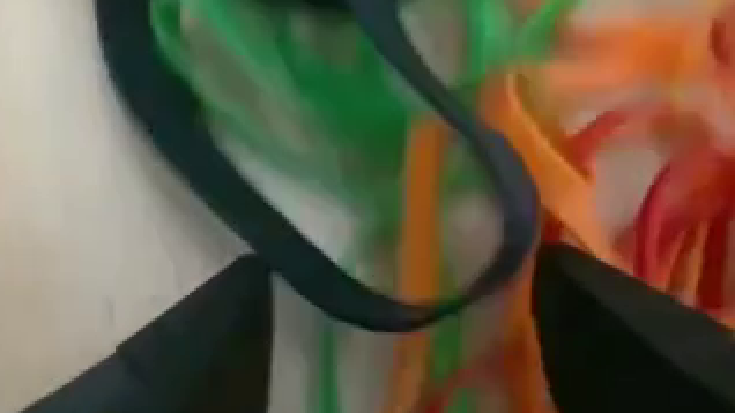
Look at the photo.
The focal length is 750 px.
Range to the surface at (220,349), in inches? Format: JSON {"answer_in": 2.9}
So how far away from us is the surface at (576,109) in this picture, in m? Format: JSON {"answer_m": 0.130}
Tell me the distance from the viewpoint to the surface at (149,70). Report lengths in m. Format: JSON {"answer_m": 0.116}
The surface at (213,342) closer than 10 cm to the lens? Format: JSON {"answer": true}
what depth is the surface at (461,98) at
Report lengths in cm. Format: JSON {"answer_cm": 12.4}
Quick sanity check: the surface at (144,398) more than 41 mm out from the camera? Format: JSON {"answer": true}
